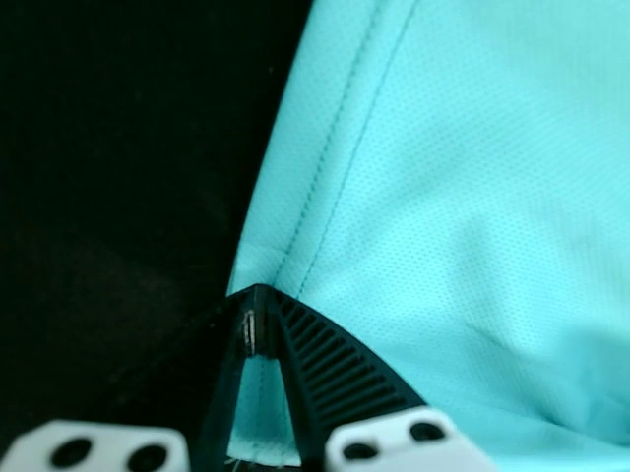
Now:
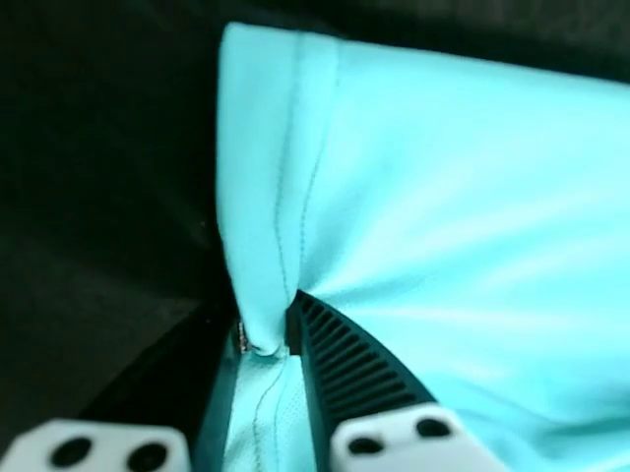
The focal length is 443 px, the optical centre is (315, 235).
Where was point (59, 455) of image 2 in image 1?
on the gripper
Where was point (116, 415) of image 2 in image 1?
on the gripper
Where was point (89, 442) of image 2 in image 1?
on the gripper
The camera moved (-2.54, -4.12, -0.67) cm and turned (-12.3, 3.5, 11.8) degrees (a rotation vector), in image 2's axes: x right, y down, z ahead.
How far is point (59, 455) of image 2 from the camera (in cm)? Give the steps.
Same point in image 1: it moves with the camera, so can't triangulate
Depth by eye ~ 6.7 cm
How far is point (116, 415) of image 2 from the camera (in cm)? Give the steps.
Same point in image 1: it moves with the camera, so can't triangulate
Depth by eye ~ 7.5 cm
